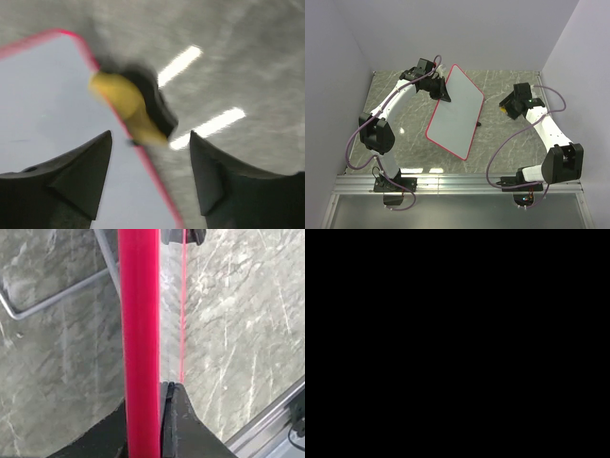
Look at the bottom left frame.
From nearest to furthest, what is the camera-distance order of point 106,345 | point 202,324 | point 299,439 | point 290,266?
point 106,345 → point 202,324 → point 290,266 → point 299,439

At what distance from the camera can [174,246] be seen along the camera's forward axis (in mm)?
373

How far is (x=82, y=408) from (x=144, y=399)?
0.319m

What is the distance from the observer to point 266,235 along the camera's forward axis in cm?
43.8

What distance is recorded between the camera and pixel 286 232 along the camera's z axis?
453 millimetres

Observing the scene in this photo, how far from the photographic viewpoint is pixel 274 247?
0.450 m

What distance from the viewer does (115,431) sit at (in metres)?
0.096

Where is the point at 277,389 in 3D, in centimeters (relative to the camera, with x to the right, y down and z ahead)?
(16.4, 6.0, 53.6)

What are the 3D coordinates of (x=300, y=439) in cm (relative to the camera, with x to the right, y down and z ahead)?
(21.8, 14.1, 60.2)

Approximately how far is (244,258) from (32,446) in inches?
10.80

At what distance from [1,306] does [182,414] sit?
0.240m

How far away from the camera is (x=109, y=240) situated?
337mm

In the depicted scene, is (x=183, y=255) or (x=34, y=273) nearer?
(x=34, y=273)

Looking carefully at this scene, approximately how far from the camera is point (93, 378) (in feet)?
1.226

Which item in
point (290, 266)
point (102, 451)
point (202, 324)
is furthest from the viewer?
point (290, 266)

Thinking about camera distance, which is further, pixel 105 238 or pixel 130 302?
pixel 105 238

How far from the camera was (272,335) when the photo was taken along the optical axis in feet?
1.627

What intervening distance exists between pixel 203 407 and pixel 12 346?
22.9 cm

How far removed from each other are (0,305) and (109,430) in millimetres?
241

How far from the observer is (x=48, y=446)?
0.371m

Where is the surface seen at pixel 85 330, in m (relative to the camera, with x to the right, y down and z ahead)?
(-0.056, -0.011, 0.355)

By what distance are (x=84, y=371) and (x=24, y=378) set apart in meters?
0.051

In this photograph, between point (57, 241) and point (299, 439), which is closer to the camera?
point (57, 241)
